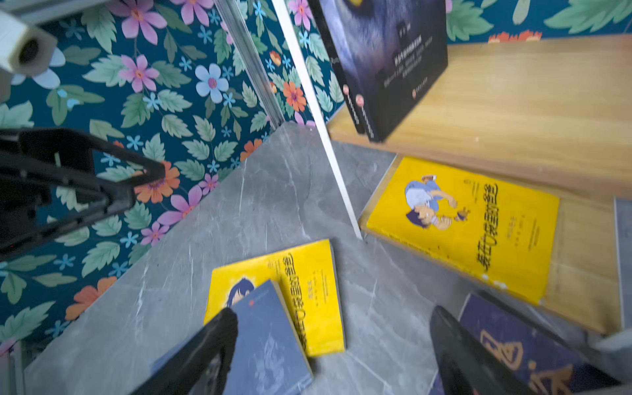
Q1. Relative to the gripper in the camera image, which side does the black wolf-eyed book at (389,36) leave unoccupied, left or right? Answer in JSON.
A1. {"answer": "left"}

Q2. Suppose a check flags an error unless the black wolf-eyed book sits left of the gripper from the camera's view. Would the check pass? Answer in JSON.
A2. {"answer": "no"}

